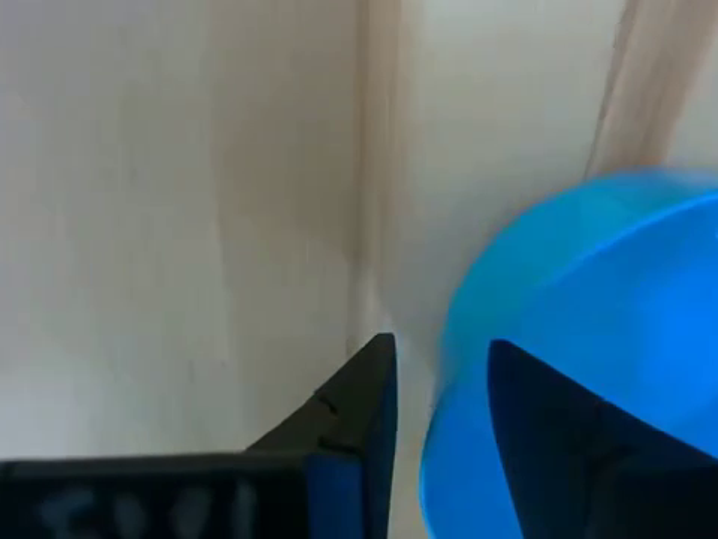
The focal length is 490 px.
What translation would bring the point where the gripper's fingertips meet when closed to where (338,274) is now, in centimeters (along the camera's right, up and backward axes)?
(-2.5, 1.9, -1.7)

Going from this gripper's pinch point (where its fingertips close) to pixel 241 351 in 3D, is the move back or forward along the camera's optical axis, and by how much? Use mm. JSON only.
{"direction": "forward", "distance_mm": 27}

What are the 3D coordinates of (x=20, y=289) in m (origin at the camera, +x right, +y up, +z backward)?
(-0.082, -0.005, -0.125)

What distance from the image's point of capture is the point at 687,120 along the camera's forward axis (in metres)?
0.107

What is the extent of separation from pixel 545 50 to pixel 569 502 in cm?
8.8

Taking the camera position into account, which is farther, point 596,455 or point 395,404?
point 395,404

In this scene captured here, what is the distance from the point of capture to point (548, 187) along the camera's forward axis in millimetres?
114

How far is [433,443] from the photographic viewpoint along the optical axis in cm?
10.2

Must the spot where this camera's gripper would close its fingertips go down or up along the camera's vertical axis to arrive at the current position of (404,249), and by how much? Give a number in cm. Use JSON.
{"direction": "up", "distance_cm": 2.5}

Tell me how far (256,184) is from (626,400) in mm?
122

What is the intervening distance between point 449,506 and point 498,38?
10.6cm

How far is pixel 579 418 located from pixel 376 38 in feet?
0.266

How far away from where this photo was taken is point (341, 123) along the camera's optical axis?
10.7cm

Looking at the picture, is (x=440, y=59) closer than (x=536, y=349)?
Yes

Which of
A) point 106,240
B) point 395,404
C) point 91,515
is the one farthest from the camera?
point 106,240

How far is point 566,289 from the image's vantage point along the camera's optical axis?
0.122 meters

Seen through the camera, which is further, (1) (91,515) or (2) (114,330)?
(2) (114,330)

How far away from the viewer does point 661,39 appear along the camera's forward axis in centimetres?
9.9

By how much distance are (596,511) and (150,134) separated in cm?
10.7

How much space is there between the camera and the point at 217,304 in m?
0.128

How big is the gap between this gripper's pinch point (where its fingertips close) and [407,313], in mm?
25

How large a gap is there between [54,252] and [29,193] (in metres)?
0.014

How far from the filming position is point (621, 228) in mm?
75

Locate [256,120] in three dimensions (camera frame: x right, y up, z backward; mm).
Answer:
(-22, 32, -107)

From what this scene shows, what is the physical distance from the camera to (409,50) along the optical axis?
10.0cm

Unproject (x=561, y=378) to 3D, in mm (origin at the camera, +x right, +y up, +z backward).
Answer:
(35, -19, -81)

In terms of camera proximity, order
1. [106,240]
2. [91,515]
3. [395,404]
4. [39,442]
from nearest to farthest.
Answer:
[91,515], [395,404], [106,240], [39,442]
